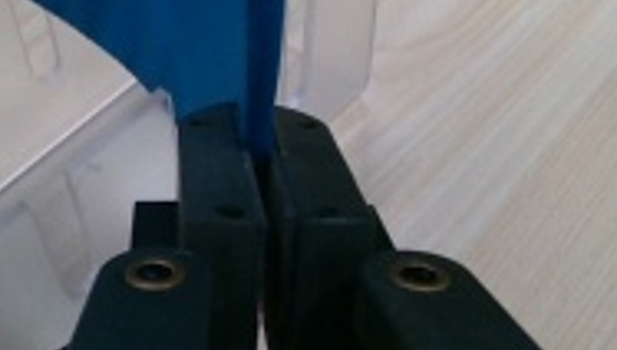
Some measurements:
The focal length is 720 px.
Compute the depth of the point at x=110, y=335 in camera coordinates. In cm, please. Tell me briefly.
The point at x=110, y=335 appears at a camera distance of 6 cm.

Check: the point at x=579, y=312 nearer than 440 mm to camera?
yes

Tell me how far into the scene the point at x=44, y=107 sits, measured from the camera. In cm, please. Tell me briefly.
Seen from the camera, the point at x=44, y=107 lies at a depth of 24 cm.

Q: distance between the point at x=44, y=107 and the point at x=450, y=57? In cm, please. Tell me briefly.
The straight-line distance between the point at x=44, y=107 and the point at x=450, y=57 is 14 cm.

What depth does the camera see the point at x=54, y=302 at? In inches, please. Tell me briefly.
In this image, the depth of the point at x=54, y=302 is roughly 8 in.

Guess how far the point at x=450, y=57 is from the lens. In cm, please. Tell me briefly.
Relative to the camera, the point at x=450, y=57 sits at a depth of 25 cm.

